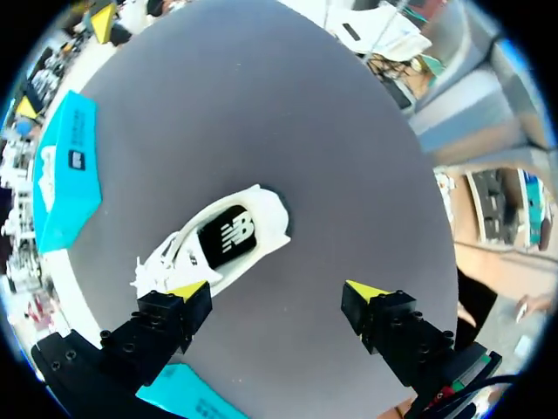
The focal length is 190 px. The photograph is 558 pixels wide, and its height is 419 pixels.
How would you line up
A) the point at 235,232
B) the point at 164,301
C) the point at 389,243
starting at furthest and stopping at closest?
the point at 389,243
the point at 235,232
the point at 164,301

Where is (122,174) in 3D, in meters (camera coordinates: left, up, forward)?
(0.317, 0.081, 0.272)

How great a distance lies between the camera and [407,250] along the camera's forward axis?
263 millimetres

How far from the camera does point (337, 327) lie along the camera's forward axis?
264 mm

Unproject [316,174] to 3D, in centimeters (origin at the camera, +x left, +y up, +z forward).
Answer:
(-5.9, 5.9, 26.6)

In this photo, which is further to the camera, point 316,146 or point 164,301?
point 316,146

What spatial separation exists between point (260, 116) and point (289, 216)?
16.7 cm

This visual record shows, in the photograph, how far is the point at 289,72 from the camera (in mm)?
267

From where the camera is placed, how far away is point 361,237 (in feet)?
0.87

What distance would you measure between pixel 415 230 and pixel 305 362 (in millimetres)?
319

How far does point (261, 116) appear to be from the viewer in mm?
267

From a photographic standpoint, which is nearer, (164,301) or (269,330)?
(164,301)

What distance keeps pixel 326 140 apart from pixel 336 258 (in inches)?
7.18

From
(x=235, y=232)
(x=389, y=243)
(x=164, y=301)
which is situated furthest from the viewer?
(x=389, y=243)

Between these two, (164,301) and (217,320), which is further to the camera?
(217,320)

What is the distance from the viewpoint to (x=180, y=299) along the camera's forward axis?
0.07 m

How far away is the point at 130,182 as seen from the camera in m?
0.27

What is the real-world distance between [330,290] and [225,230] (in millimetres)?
184

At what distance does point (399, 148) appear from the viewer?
264mm

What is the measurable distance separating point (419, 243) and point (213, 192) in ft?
1.21

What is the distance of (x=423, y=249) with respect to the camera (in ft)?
0.86

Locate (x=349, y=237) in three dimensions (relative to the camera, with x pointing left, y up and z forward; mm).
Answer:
(-109, -37, 265)

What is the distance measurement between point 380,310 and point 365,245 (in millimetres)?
224
